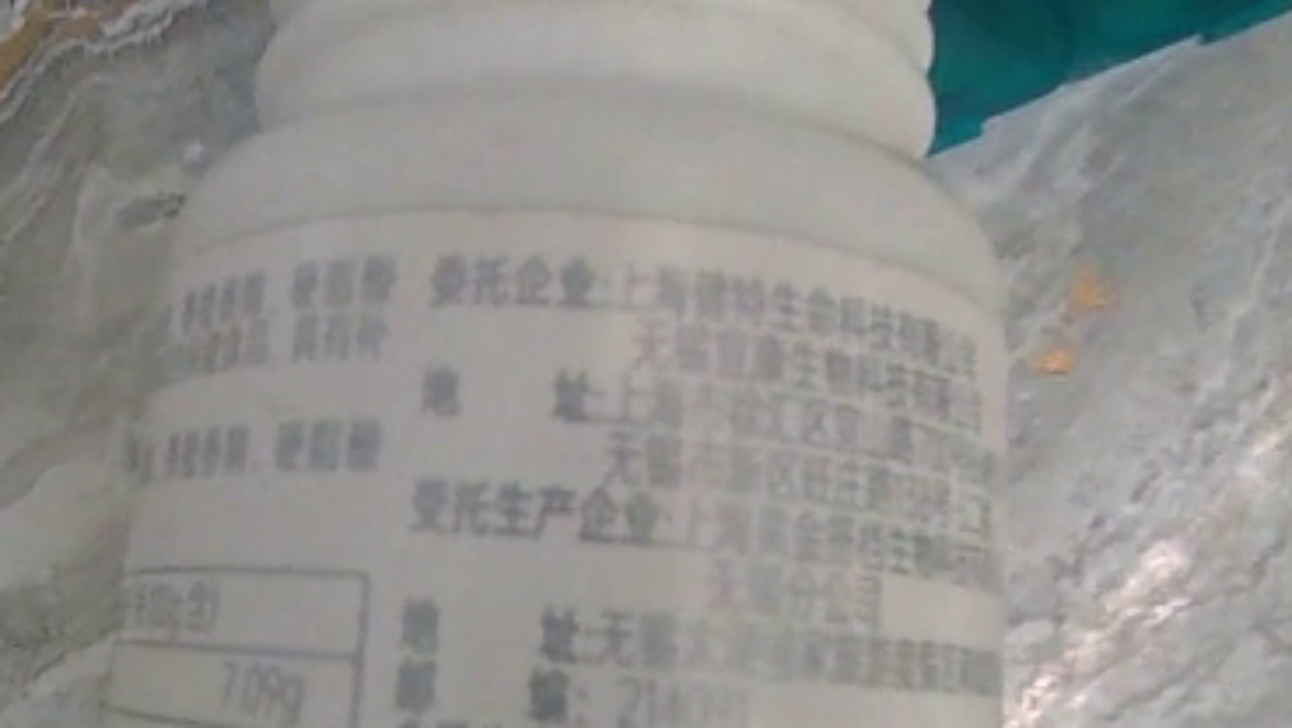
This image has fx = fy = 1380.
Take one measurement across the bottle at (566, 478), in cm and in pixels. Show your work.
Physical span ≈ 4.1 cm
Endpoints: (145, 476), (996, 481)
Apparent span = √((996 − 145)² + (481 − 476)²) = 851 px
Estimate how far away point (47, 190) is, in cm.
12.7
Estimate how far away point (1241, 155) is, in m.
0.13
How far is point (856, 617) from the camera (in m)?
0.06
